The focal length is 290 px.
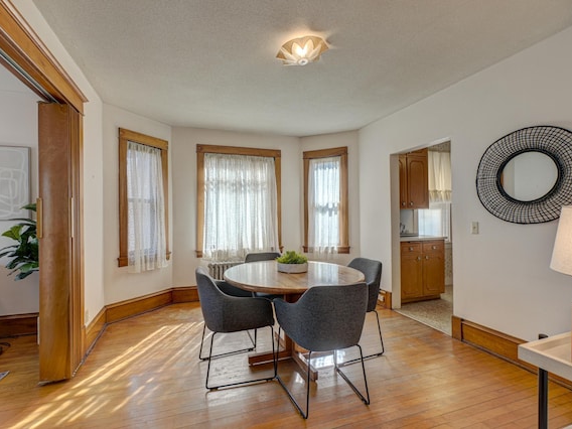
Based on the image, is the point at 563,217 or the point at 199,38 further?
the point at 199,38

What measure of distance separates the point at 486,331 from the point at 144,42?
3.77 metres

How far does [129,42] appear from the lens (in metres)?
2.11

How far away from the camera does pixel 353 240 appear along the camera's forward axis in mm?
4515

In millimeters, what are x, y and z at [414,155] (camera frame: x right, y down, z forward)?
(1908, -880, 4445)

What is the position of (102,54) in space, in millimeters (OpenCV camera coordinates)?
(-1487, -1285, 2272)

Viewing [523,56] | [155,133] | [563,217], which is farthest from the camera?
[155,133]

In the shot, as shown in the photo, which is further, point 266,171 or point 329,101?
point 266,171

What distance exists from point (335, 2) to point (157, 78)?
1.77 m

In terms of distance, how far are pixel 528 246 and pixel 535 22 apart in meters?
1.62

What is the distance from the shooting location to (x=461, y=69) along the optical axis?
8.84 ft

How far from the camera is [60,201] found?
6.94ft

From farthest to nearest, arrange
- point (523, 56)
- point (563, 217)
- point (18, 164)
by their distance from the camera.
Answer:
point (18, 164), point (523, 56), point (563, 217)

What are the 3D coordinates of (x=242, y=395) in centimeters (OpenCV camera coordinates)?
(-31, 127, 202)

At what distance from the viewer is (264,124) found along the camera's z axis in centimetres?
412

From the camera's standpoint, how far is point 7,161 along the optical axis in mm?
2850

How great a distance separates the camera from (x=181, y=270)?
4196mm

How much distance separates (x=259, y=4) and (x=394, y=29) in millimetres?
966

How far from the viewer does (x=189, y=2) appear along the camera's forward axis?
1.73 meters

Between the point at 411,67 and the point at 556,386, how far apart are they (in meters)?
2.72

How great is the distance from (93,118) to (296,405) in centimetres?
316

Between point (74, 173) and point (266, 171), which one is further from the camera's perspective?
point (266, 171)

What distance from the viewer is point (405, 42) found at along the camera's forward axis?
2.23m
